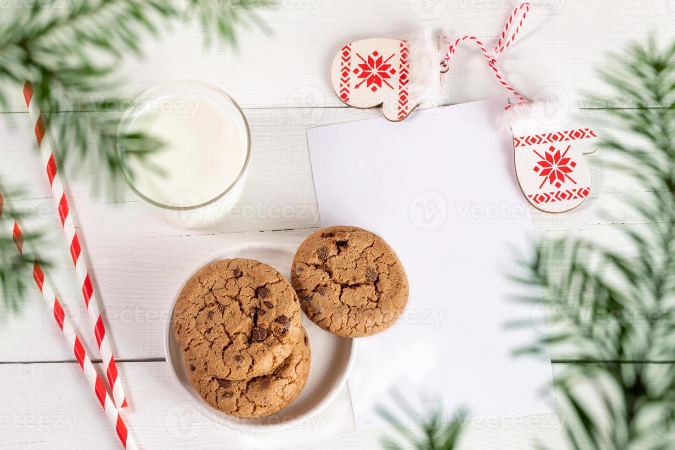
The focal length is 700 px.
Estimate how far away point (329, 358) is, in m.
0.406
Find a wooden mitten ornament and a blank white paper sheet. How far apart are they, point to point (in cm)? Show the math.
Wooden mitten ornament: at (387, 73), depth ≈ 43.2 cm
Blank white paper sheet: at (442, 261), depth ≈ 42.3 cm
Difference in the image plane ≈ 12.1 cm
Depth difference = 43.2 - 42.3 = 0.9 cm
Total distance = √(difference in the image plane² + depth difference²) = √(12.1² + 0.9²) = 12.1 cm
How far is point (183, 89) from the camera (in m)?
0.396
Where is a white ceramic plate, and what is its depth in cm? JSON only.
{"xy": [319, 340], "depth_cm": 40.7}
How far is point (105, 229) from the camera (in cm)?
42.6
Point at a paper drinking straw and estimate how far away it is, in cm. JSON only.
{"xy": [75, 245], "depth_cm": 41.7}
